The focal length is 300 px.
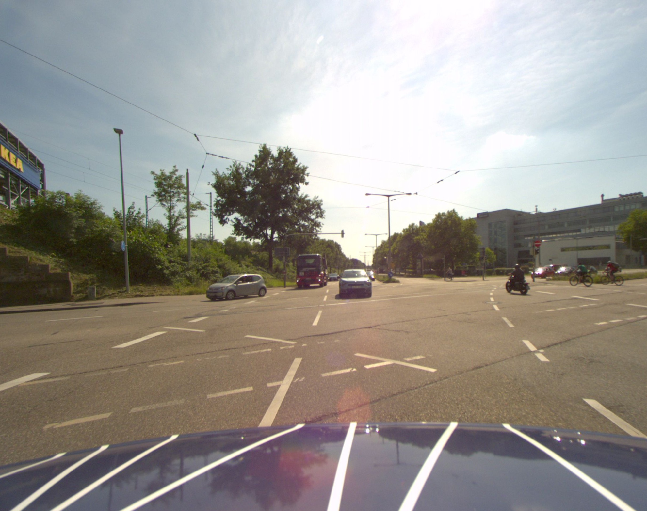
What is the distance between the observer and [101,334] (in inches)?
345

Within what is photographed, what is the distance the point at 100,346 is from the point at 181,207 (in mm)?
28456

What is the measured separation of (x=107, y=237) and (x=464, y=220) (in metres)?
66.3

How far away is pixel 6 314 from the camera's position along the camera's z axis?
1440 cm

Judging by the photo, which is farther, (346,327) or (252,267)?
(252,267)

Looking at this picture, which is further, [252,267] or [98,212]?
[252,267]

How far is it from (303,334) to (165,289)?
1698 cm

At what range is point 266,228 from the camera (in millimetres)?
51005

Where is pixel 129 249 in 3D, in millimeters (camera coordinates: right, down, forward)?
(-12974, -284, 21785)

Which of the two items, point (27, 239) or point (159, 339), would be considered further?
point (27, 239)

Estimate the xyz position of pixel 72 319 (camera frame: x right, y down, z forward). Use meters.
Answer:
(-9.25, 2.45, 12.06)

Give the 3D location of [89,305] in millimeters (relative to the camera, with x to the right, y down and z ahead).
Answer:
(-12031, 2697, 16819)

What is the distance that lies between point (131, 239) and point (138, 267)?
6.36ft

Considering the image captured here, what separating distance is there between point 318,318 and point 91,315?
986 centimetres

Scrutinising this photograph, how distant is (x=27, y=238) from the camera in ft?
65.9

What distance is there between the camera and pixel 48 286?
17.5 metres

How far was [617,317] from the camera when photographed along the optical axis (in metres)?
7.91

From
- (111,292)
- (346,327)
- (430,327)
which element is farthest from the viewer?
(111,292)

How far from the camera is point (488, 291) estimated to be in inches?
668

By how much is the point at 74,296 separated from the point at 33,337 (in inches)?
429

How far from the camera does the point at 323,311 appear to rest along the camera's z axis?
1155 centimetres

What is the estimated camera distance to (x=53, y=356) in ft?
21.7

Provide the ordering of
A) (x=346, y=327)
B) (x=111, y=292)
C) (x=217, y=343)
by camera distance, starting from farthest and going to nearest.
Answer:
1. (x=111, y=292)
2. (x=346, y=327)
3. (x=217, y=343)
